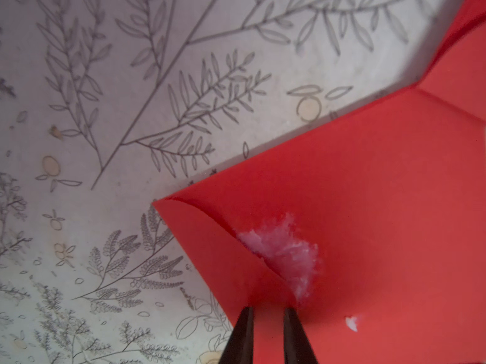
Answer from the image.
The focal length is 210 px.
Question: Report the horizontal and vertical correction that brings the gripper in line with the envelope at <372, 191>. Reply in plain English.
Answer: Aiming the tool tip at the envelope at <372, 191> without moving forward requires 3.2 centimetres right and 5.8 centimetres up.

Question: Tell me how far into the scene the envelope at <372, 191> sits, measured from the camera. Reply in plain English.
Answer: The camera is separated from the envelope at <372, 191> by 6.8 centimetres.

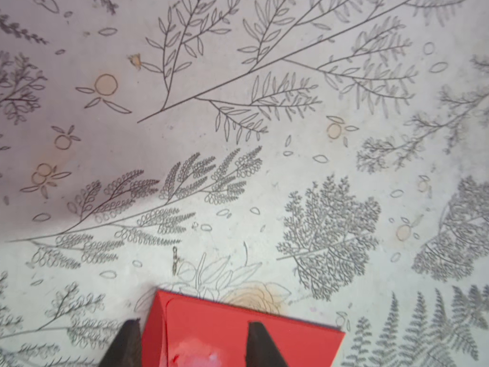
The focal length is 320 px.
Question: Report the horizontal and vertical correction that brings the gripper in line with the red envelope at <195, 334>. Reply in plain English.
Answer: Aiming the tool tip at the red envelope at <195, 334> without moving forward requires 0.3 centimetres left and 5.5 centimetres down.

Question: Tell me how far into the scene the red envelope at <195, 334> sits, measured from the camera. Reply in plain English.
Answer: The camera is separated from the red envelope at <195, 334> by 15.4 centimetres.

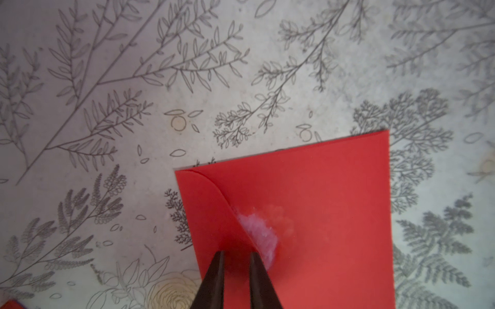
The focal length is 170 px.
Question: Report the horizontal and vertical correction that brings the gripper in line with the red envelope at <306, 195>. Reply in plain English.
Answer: Aiming the tool tip at the red envelope at <306, 195> without moving forward requires 3.5 centimetres right and 3.0 centimetres up.

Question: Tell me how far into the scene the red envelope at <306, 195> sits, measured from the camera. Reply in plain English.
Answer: The camera is separated from the red envelope at <306, 195> by 9.3 centimetres.

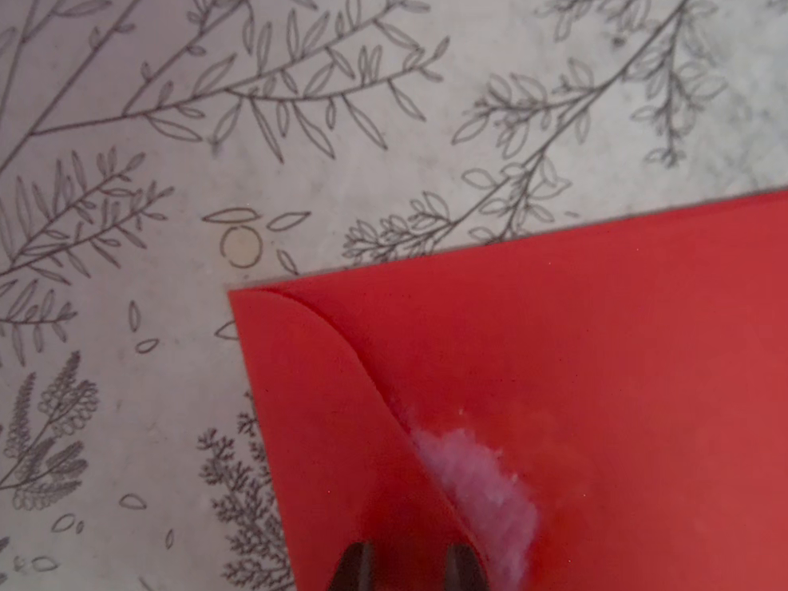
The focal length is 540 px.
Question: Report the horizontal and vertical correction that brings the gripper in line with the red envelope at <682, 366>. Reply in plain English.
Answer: Aiming the tool tip at the red envelope at <682, 366> without moving forward requires 4.0 centimetres right and 3.7 centimetres up.

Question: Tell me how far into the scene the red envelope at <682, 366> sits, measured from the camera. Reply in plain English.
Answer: The camera is separated from the red envelope at <682, 366> by 8.2 centimetres.

